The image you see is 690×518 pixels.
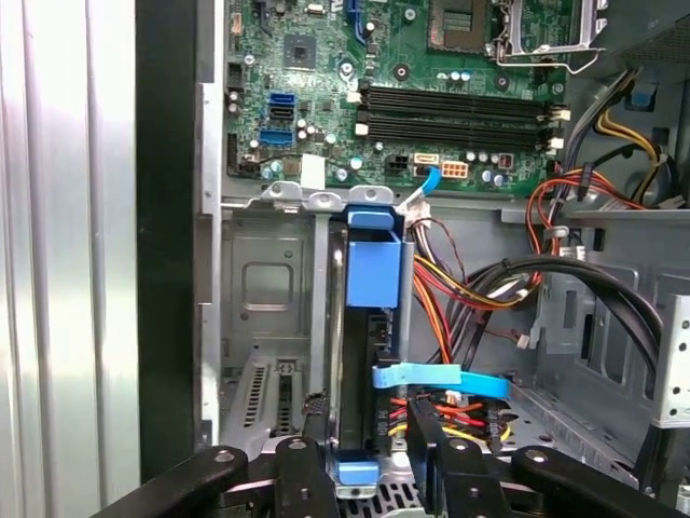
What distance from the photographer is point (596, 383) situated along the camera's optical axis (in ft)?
0.906

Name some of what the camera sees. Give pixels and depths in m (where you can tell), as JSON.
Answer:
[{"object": "disk", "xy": [371, 270], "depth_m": 0.171}, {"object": "blue flat cable", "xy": [442, 381]}]

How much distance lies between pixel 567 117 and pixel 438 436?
10.71 inches

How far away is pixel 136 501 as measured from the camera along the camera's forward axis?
0.282 ft

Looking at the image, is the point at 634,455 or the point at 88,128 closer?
the point at 634,455

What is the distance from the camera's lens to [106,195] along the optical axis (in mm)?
304

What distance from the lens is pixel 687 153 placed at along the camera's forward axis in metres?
0.336

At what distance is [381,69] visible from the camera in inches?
11.81

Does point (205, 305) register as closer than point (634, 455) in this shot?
Yes

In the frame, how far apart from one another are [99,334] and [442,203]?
27.5 cm

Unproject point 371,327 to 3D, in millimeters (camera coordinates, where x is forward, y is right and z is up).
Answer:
(177, 11, -26)

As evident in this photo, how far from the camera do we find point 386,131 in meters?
0.299

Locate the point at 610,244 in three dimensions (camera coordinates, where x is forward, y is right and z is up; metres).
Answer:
(0.267, 0.168, 0.013)

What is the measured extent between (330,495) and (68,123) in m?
0.319

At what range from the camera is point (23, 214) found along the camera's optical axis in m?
0.299

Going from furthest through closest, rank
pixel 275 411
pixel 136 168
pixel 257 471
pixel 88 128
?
1. pixel 88 128
2. pixel 275 411
3. pixel 136 168
4. pixel 257 471

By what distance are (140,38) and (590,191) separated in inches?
11.45

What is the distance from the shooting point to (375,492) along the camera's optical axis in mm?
180
